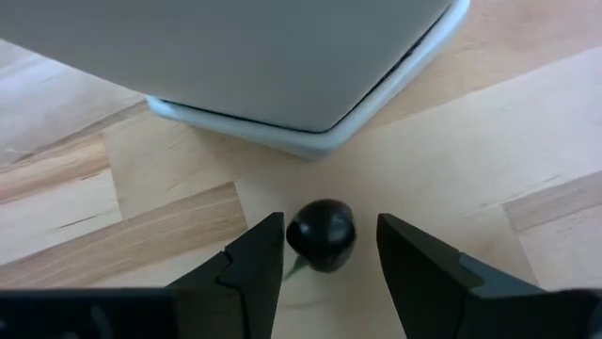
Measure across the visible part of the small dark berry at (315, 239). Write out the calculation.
Physical span: about 2.6 cm
Edge pixels: (309, 203), (322, 272)
Span in the image = sqrt((322 - 309)^2 + (272 - 203)^2) = 70 px
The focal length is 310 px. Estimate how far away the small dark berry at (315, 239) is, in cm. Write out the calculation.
Distance from the camera = focal length * physical span / span in the image = 310 * 2.6 / 70 = 11.5 cm
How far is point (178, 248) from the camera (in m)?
0.137
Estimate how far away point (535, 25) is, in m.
0.140
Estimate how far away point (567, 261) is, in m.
0.126
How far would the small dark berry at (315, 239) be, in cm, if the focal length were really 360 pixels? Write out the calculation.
Distance from the camera = focal length * physical span / span in the image = 360 * 2.6 / 70 = 13.4 cm
